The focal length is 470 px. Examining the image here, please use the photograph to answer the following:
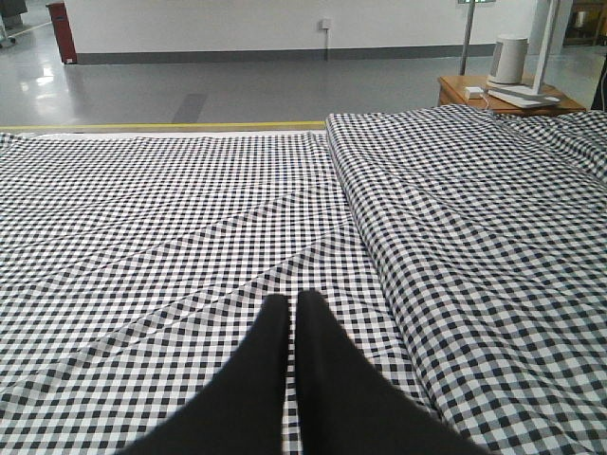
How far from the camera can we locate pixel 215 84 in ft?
13.283

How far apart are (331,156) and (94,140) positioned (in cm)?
74.7

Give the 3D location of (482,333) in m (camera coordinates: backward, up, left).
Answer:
(-0.600, -0.157, -0.239)

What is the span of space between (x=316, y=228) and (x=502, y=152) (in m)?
0.478

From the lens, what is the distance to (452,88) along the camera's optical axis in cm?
190.4

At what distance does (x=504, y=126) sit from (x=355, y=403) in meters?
1.307

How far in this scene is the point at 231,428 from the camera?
63 millimetres

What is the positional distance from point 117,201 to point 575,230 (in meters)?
0.946

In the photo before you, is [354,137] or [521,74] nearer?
[354,137]

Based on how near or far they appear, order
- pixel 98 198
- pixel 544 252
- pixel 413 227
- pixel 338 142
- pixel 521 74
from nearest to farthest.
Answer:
pixel 544 252 → pixel 413 227 → pixel 98 198 → pixel 338 142 → pixel 521 74

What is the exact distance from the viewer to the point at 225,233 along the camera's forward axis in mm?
979

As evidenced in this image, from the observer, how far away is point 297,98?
367.7cm

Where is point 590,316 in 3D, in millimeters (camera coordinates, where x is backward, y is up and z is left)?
(-604, -136, -378)

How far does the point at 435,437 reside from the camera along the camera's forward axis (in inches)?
2.43

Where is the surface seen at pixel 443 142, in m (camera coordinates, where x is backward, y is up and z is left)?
(-1.171, 0.165, -0.372)

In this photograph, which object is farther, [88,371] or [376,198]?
[376,198]

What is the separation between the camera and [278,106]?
3515mm

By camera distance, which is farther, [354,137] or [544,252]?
[354,137]

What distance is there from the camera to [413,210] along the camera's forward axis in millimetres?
896

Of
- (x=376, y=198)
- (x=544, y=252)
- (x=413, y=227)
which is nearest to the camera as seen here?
(x=544, y=252)

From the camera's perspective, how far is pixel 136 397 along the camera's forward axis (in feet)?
2.063

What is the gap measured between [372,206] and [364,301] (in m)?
0.221

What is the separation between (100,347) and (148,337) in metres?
0.068
